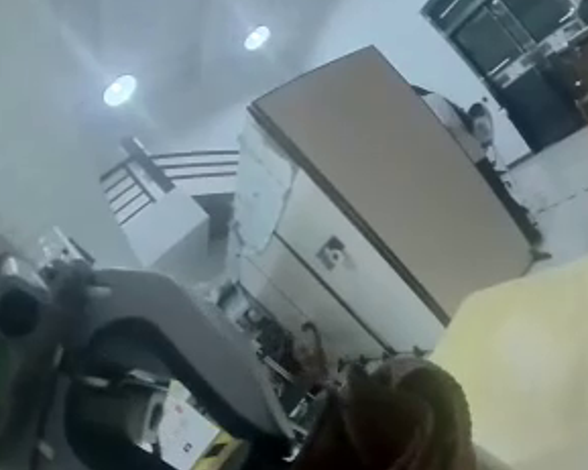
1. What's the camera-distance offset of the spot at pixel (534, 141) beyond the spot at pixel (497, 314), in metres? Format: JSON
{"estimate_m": 3.50}
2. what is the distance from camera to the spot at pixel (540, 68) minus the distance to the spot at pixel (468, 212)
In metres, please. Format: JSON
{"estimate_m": 1.71}
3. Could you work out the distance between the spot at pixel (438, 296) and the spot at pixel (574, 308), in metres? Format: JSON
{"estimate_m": 1.39}
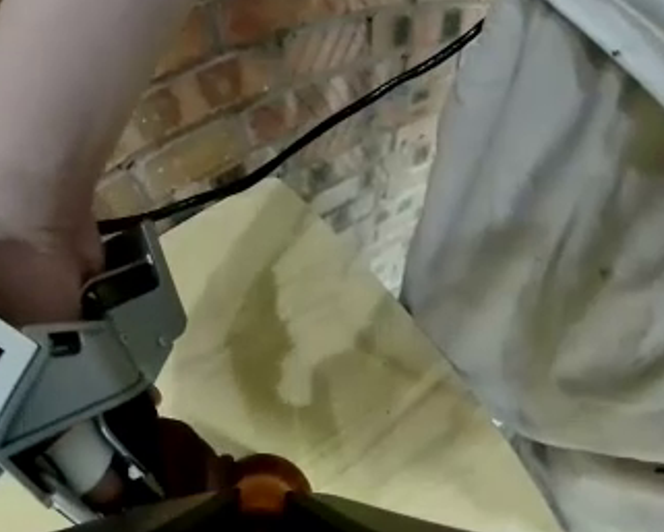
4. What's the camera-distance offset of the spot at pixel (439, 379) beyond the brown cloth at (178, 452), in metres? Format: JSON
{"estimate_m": 0.16}
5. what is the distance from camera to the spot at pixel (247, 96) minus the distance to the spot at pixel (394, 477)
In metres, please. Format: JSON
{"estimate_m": 0.10}
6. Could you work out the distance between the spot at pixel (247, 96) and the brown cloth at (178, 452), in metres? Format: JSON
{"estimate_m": 0.34}
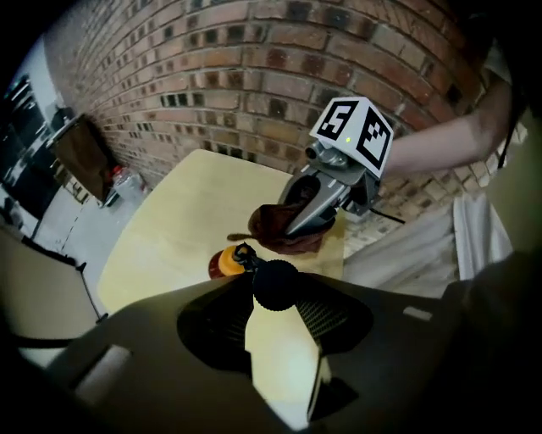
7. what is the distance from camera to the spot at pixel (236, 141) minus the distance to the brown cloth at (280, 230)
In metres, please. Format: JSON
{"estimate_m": 0.24}
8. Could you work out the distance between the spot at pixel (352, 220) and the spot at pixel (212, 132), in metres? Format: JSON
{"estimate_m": 0.68}
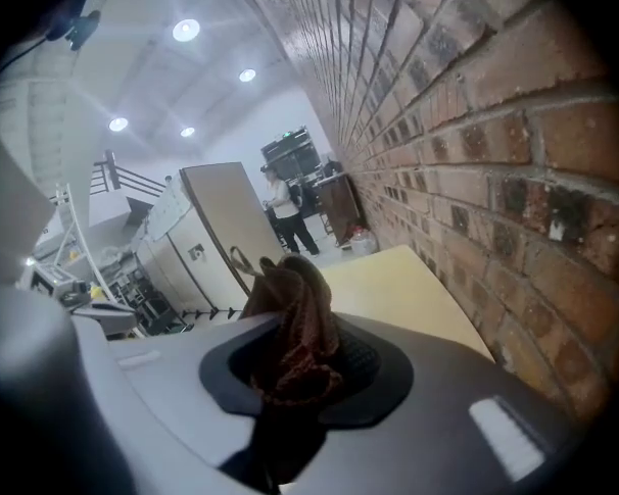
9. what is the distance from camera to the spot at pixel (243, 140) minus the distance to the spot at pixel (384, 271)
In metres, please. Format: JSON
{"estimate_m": 3.93}
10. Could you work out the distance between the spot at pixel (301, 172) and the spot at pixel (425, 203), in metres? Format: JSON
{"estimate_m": 5.37}
